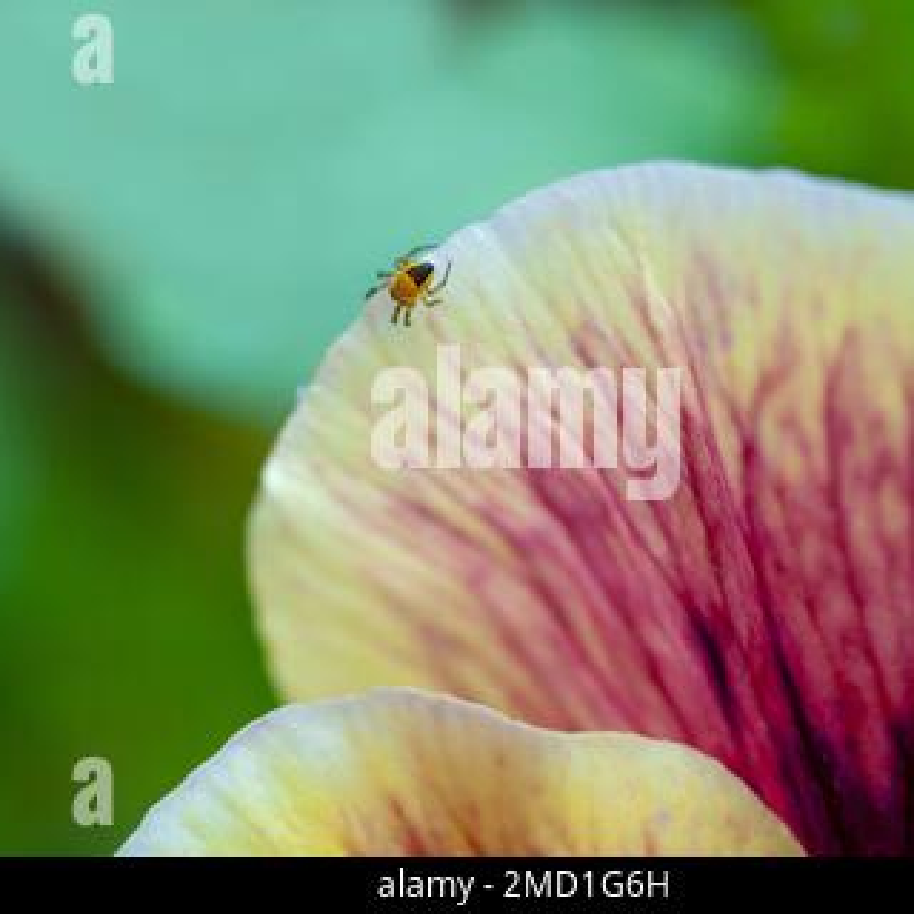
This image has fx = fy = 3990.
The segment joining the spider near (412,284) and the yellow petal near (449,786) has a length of 0.014 meters.
